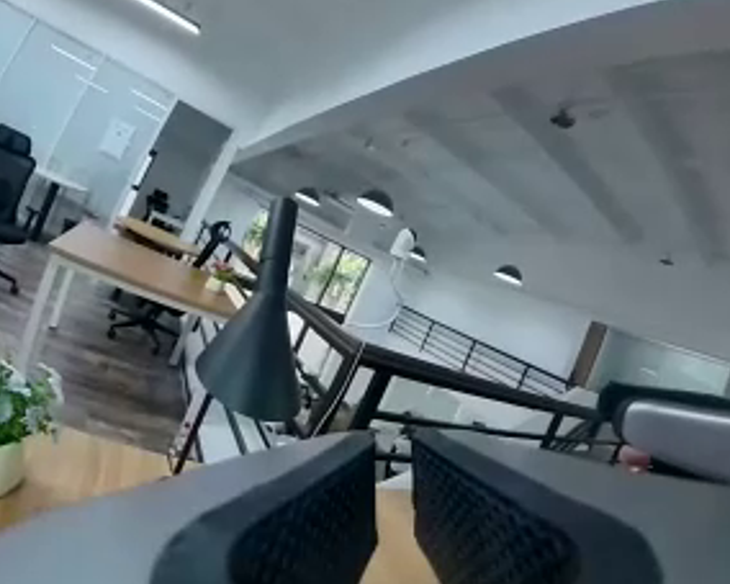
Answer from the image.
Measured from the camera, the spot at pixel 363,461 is 102 mm away.
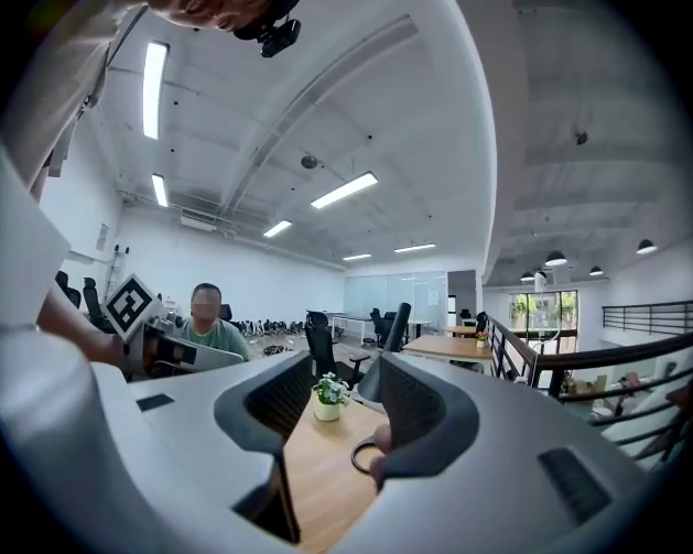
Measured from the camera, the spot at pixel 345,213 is 4272 mm away.
